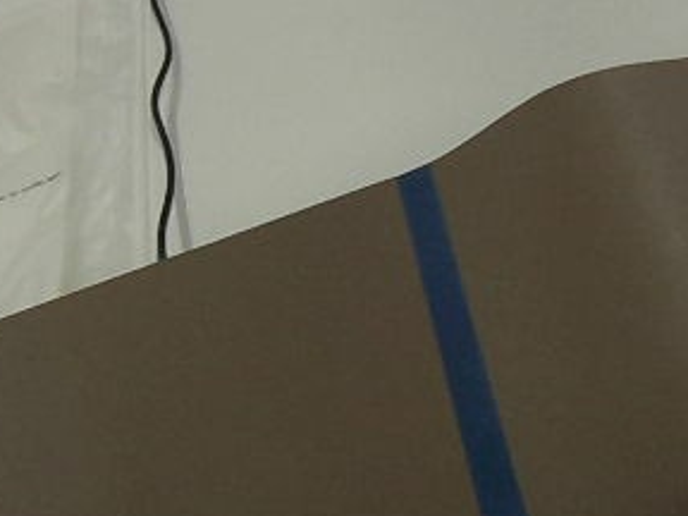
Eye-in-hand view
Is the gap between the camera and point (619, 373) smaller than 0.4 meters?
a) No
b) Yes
b)
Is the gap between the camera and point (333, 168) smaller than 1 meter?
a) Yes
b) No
a)
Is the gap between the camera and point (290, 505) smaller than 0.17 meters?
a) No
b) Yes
a)
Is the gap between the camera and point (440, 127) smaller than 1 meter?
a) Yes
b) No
a)
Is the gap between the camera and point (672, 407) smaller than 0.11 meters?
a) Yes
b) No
b)
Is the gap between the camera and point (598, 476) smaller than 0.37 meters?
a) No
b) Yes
b)
